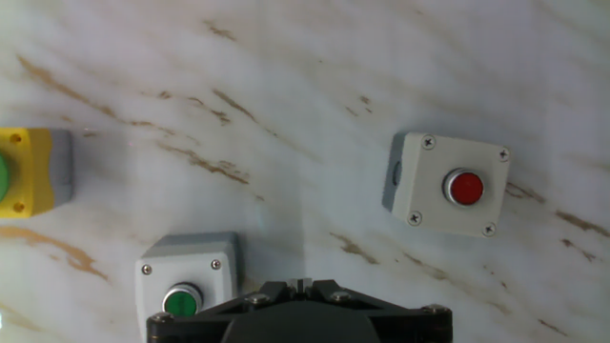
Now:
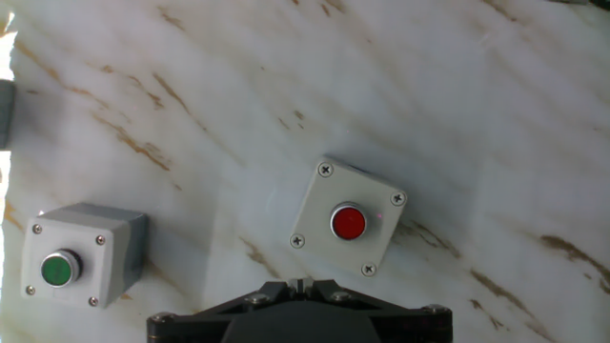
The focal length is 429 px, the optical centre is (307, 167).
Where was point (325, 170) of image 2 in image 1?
[428, 142]
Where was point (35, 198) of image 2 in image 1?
[114, 244]
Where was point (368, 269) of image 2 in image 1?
[488, 229]
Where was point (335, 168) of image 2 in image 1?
[437, 138]
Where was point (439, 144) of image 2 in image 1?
[504, 99]
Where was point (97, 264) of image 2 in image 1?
[218, 289]
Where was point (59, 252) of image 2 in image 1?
[177, 287]
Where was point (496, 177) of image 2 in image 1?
[561, 119]
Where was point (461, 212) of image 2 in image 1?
[537, 160]
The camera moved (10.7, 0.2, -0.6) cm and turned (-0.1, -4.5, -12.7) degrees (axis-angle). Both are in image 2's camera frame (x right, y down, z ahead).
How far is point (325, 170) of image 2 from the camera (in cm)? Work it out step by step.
In image 1: (428, 142)
Lens distortion: small
With the camera's turn undone = (428, 142) rotated by (0.1, 4.5, 12.7) degrees = (468, 172)
Parallax in x = 468 − 325 = 143 px
Pixels from centre = 468 − 307 = 161 px
Depth = (focal length × move right − pixels from centre × move ahead) ÷ parallax = (429 × 10.7 − 161 × (-0.6)) ÷ 143 = (4590.3 − (-96.6)) ÷ 143 = 4686.9 ÷ 143 = 32.8 cm
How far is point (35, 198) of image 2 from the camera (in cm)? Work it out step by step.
In image 1: (114, 244)
Lens distortion: small
With the camera's turn undone = (114, 244) rotated by (0.1, 4.5, 12.7) degrees = (141, 202)
Parallax in x = 141 − 35 = 106 px
Pixels from centre = 141 − 307 = -166 px
Depth = (focal length × move right − pixels from centre × move ahead) ÷ parallax = (429 × 10.7 − (-166) × (-0.6)) ÷ 106 = (4590.3 − 99.6) ÷ 106 = 4490.7 ÷ 106 = 42.4 cm
